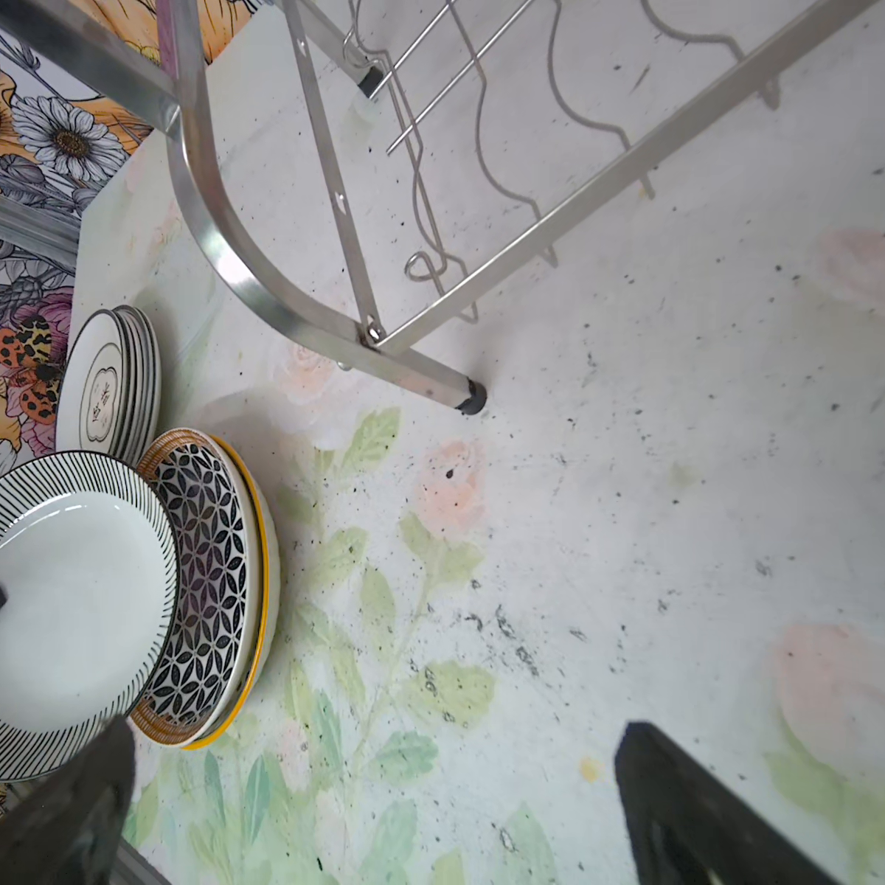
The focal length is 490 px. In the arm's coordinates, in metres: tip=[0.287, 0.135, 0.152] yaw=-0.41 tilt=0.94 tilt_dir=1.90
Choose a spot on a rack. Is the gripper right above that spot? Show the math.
Rack: at (161, 94)
Going straight down, the gripper lands at: (610, 650)
Offset right in the image: about -0.077 m
Offset up in the image: about 0.174 m
Image right, in the arm's axes = (cos(yaw), sin(yaw)) = (cos(-0.41), sin(-0.41)) = (0.917, -0.399)
Image up, in the arm's axes = (-sin(yaw), cos(yaw)) = (0.399, 0.917)
Move = offset right * image right + offset up * image up = -0.077 * (0.917, -0.399) + 0.174 * (0.399, 0.917) = (-0.001, 0.190) m
Target = tip + move = (0.287, 0.135) + (-0.001, 0.190) = (0.286, 0.325) m
Distance to move = sqrt((-0.001)^2 + 0.190^2) = 0.190 m
Lined up (within 0.02 m)? 0.190 >= 0.02, so no
